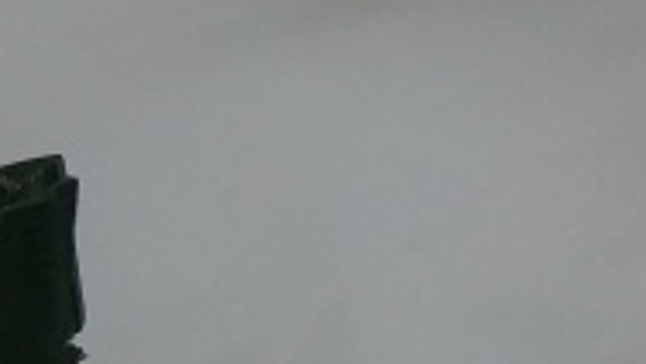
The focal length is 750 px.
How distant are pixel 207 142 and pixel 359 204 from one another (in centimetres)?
6.2

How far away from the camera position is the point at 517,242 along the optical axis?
0.23 meters

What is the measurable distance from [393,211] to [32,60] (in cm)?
16.7

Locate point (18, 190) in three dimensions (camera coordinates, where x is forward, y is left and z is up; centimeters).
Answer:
(8.3, 3.2, -0.1)

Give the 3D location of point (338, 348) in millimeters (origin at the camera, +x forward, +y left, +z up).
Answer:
(204, -5, -45)

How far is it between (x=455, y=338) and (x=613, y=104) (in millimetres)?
127

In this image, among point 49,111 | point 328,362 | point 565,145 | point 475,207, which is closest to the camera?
point 328,362

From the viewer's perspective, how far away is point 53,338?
0.09 m

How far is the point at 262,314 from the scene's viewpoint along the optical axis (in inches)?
8.38

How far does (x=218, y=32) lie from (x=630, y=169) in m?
0.18

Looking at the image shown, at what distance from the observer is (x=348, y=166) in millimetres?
257

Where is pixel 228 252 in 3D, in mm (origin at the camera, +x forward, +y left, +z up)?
(230, 28, -21)

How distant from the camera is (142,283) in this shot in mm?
223

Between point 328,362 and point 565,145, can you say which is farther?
point 565,145

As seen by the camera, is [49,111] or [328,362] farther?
[49,111]

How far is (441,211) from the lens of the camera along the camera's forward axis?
240mm

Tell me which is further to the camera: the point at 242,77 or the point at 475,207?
the point at 242,77

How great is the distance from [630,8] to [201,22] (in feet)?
0.63

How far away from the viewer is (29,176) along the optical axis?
85mm

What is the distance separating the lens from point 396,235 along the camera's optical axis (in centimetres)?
23.3

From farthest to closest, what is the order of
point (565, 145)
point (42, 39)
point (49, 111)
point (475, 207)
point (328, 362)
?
point (42, 39) → point (49, 111) → point (565, 145) → point (475, 207) → point (328, 362)

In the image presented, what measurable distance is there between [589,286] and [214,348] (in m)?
0.11

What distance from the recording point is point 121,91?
29.2 centimetres
